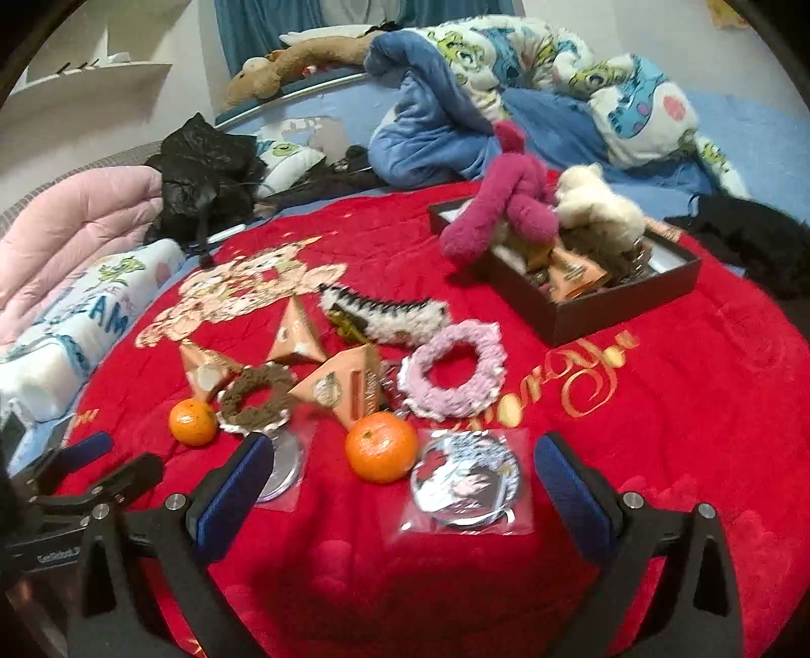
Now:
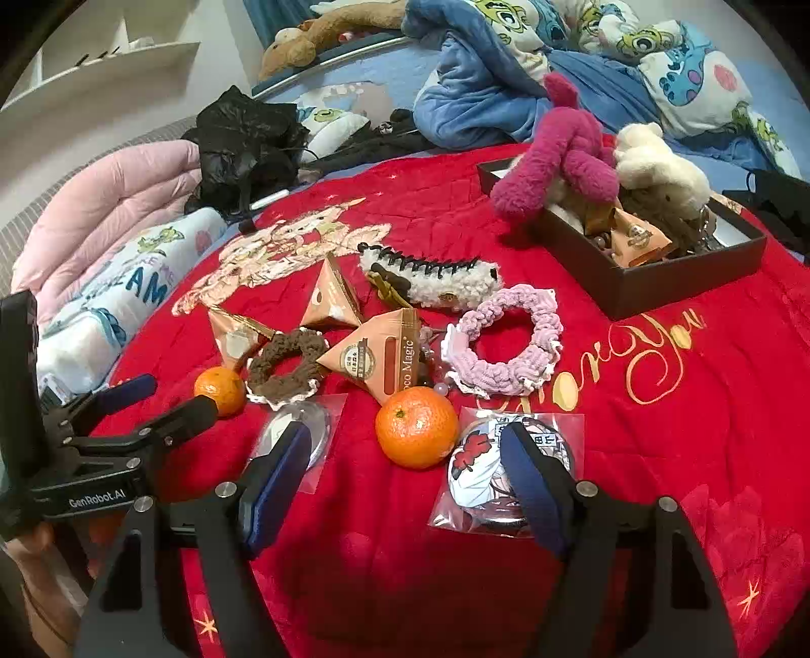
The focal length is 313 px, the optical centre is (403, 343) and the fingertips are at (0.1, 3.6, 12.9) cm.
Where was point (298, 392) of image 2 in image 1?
[271, 421]
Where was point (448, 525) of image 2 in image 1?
[416, 528]
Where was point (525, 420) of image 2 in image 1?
[474, 436]
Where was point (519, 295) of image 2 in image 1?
[466, 330]
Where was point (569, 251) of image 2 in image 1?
[510, 289]
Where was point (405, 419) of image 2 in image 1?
[372, 439]
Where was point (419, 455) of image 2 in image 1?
[386, 470]
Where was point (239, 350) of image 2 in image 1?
[210, 382]
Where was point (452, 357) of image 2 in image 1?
[409, 386]
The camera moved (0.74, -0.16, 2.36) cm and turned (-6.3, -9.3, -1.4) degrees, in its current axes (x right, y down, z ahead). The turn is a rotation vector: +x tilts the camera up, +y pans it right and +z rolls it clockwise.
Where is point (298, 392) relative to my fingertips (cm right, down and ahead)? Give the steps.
Match in image 1: (271, 421)
Lens distortion: too large to triangulate
Estimated depth ≈ 17.7 cm
Right of the camera ≈ -6.2 cm
Down from the camera ≈ 2.9 cm
From the fingertips = (right, down, depth) - fingertips = (-6.2, 2.9, 17.7) - (0.1, 3.6, 12.9) = (-6.3, -0.7, 4.8) cm
Between the fingers? no
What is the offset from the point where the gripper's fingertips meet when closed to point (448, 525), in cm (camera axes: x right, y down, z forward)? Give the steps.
Match in image 1: (416, 528)
Lens distortion: noticeable, but triangulation still works here
Without the rotation = (416, 528) rotated by (6.3, 9.3, 1.4) degrees = (462, 488)
Disparity in y = 488 - 525 = -37 px
Pixels from centre = 488 - 343 = 145 px
Depth = (focal length × move down - pixels from centre × move ahead) / disparity = (313 × (-0.16) - 145 × 2.36) / (-37) = (-50.08 - 342.2) / (-37) = -392.28 / (-37) = 10.6 cm
Right of the camera ≈ 1.8 cm
Down from the camera ≈ 7.1 cm
From the fingertips = (right, down, depth) - fingertips = (1.8, 7.1, 10.6) - (0.1, 3.6, 12.9) = (1.7, 3.5, -2.3) cm
Between the fingers? no
